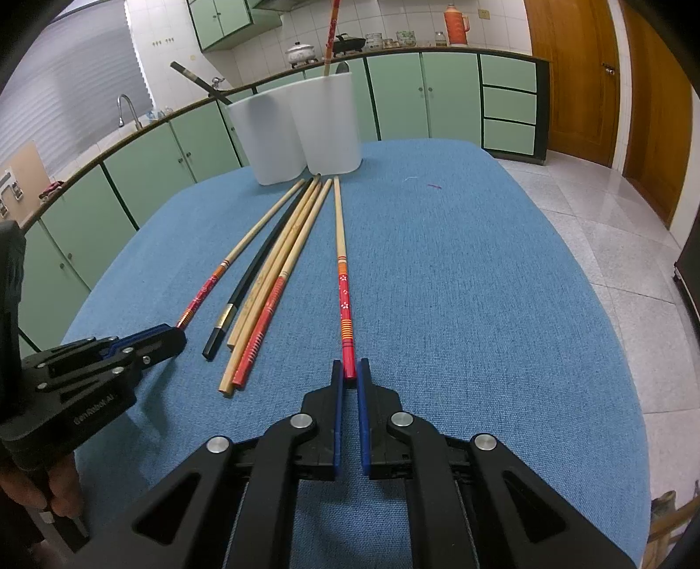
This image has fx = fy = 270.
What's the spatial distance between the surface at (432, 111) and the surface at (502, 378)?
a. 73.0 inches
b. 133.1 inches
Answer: a
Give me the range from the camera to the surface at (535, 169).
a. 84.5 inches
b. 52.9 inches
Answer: b
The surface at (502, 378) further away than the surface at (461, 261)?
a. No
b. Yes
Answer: a
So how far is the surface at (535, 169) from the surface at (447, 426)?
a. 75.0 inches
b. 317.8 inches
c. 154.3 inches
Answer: a
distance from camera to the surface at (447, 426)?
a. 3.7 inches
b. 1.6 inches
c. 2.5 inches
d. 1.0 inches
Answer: a
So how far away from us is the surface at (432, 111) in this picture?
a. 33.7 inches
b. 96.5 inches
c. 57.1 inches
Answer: c
